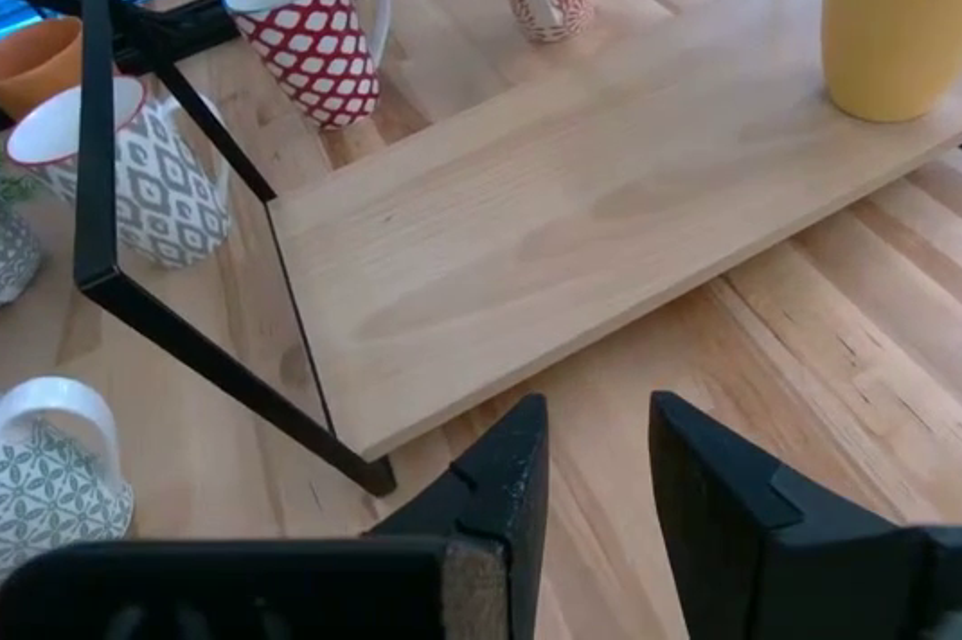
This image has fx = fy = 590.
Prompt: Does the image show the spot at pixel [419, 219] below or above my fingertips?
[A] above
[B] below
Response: [A] above

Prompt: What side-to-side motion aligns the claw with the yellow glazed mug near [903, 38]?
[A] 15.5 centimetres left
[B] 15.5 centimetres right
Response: [B] 15.5 centimetres right

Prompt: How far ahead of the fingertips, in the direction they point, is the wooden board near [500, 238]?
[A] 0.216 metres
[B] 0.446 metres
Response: [A] 0.216 metres

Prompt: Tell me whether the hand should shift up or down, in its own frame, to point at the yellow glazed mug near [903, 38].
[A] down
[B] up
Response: [B] up

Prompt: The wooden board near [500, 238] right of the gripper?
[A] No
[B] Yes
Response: [A] No

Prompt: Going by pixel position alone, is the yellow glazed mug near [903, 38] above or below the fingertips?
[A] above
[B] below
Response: [A] above

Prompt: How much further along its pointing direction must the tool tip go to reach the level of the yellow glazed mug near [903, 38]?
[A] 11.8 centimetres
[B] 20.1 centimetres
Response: [B] 20.1 centimetres

